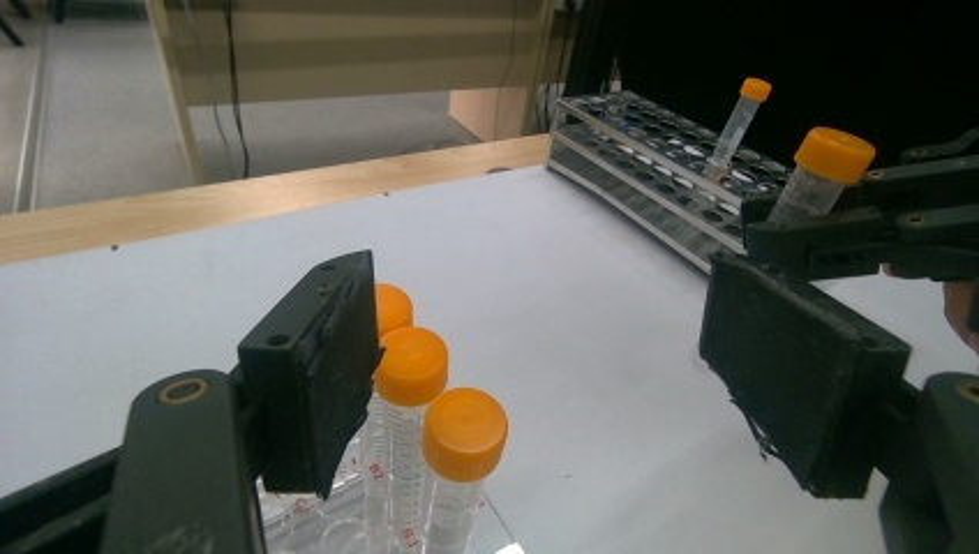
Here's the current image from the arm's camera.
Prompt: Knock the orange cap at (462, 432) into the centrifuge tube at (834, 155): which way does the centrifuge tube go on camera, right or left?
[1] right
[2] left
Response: 1

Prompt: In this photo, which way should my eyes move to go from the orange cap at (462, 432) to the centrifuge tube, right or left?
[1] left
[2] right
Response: 2

